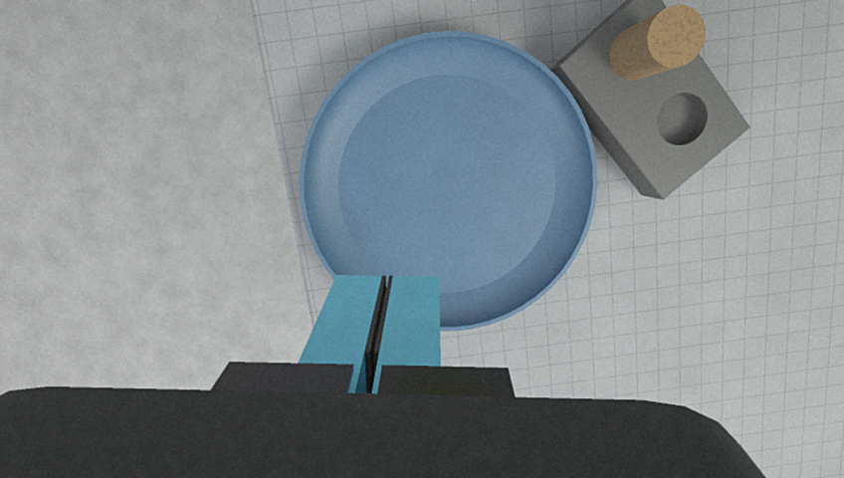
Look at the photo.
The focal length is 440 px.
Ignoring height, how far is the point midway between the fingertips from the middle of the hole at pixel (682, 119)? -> Roughly 14 centimeters
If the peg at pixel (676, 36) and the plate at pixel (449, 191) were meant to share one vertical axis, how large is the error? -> Roughly 10 centimeters
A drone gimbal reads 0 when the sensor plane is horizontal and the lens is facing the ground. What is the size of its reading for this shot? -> Roughly 12°
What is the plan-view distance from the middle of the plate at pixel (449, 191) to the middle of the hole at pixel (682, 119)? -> Roughly 11 centimeters
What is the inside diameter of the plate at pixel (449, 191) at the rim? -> Roughly 14 centimeters
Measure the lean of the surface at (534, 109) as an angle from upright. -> Roughly 70°
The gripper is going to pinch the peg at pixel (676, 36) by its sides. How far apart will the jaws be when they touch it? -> Roughly 2 centimeters
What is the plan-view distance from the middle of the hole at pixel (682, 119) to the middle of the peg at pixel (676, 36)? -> Roughly 4 centimeters
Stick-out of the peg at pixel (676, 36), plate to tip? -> Roughly 3 centimeters
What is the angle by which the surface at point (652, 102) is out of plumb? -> Roughly 90°
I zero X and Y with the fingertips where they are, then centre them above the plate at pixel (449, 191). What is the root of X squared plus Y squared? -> Roughly 3 centimeters
